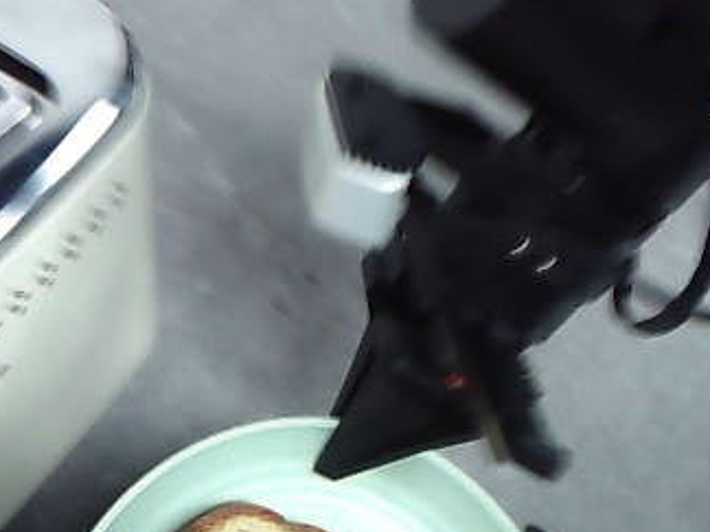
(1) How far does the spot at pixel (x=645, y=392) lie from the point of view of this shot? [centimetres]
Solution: 50.9
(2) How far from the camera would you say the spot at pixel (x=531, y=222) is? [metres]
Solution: 0.294
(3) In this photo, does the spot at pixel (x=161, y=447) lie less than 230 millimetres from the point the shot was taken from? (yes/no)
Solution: No
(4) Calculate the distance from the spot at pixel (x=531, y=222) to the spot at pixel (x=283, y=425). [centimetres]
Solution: 12.5
